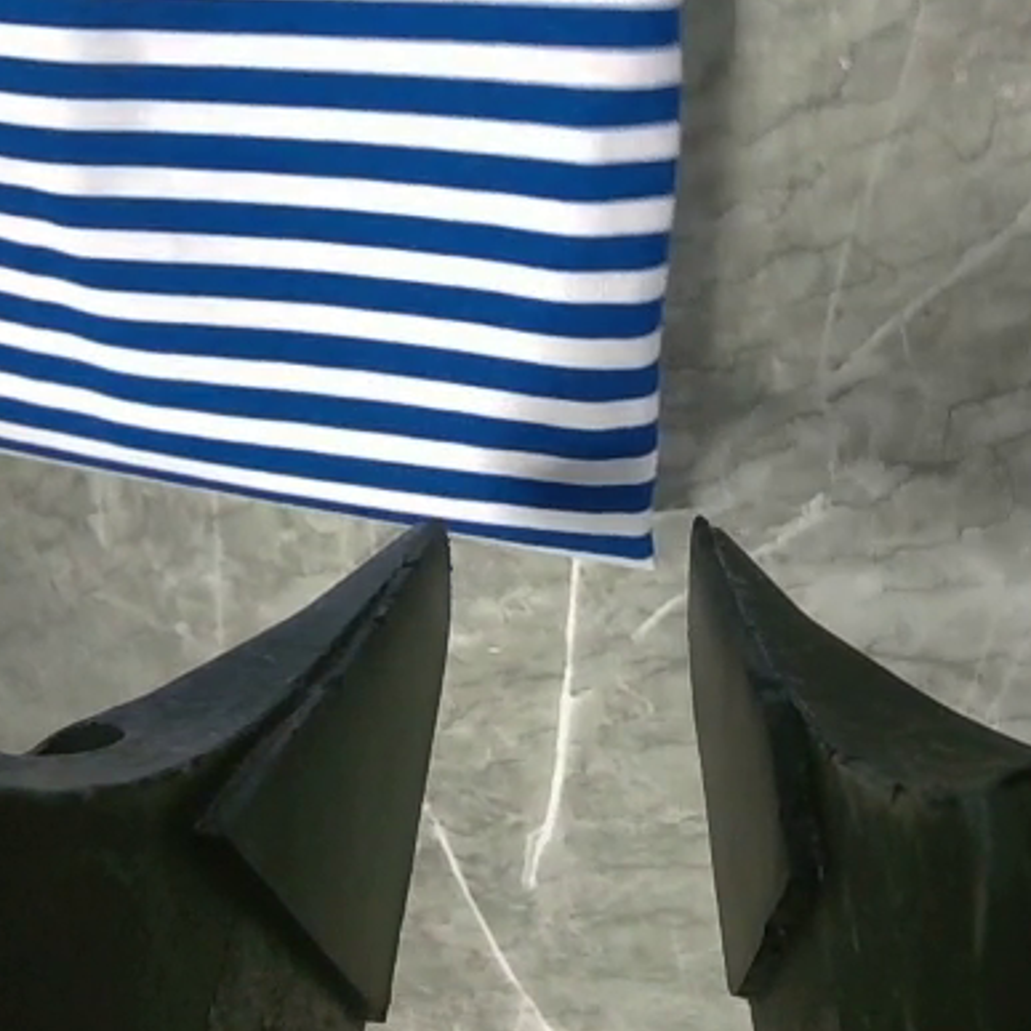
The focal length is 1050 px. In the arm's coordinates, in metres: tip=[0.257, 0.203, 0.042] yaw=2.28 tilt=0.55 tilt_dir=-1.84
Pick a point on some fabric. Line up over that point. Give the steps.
Fabric: at (211, 137)
Spot straight below the gripper: (599, 506)
Error right in the image ≈ -0.059 m
Error up in the image ≈ 0.054 m
Image right, in the arm's axes = (cos(yaw), sin(yaw)) = (cos(2.28), sin(2.28)) = (-0.651, 0.759)
Image up, in the arm's axes = (-sin(yaw), cos(yaw)) = (-0.759, -0.651)
Move = error right × image right + error up × image up = -0.059 × (-0.651, 0.759) + 0.054 × (-0.759, -0.651) = (-0.003, -0.080) m
Goal = tip + move = (0.257, 0.203) + (-0.003, -0.080) = (0.254, 0.123) m
Distance to move = √((-0.003)² + (-0.080)²) = 0.080 m
Already lined up (within 0.02 m)? 0.080 ≥ 0.02, so no
